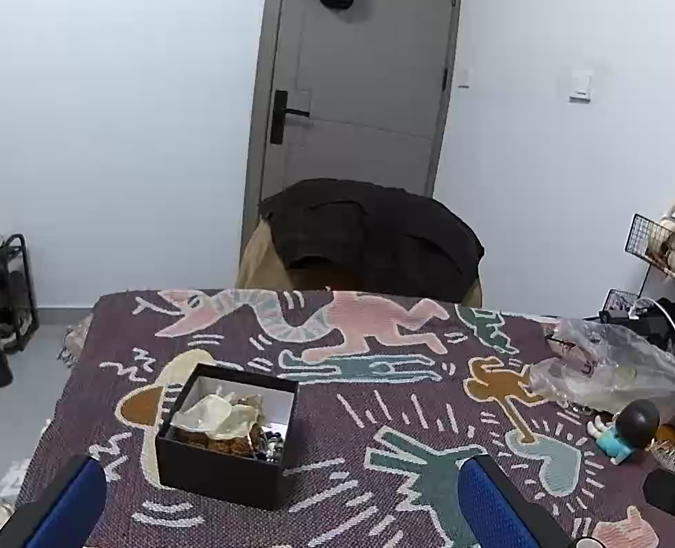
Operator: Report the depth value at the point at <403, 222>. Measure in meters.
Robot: 0.886
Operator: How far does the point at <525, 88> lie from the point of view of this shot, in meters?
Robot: 1.331
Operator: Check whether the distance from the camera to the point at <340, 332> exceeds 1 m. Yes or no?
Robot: No.
